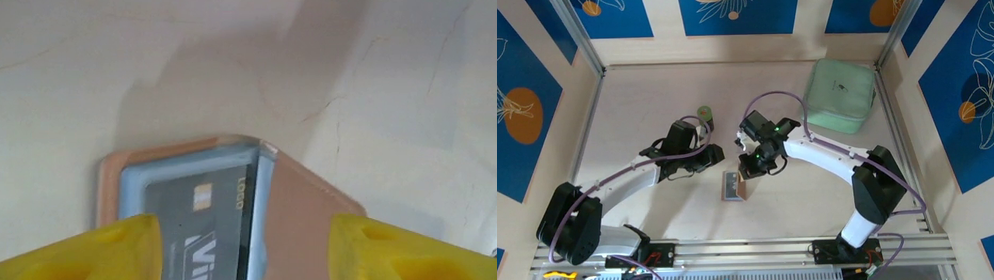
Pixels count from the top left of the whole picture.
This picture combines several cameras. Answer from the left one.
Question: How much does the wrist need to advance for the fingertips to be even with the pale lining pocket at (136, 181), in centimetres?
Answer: Something like 5.5 cm.

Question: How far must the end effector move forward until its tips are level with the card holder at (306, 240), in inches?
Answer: Around 1.9 in forward.

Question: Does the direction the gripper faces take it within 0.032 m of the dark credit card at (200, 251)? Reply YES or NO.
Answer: NO

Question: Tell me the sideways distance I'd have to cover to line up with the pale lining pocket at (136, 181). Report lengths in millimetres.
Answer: Around 40 mm left.

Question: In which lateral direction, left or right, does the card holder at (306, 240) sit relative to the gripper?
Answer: The answer is right.

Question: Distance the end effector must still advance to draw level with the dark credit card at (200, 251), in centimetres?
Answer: 5.1 cm from the fingertips.

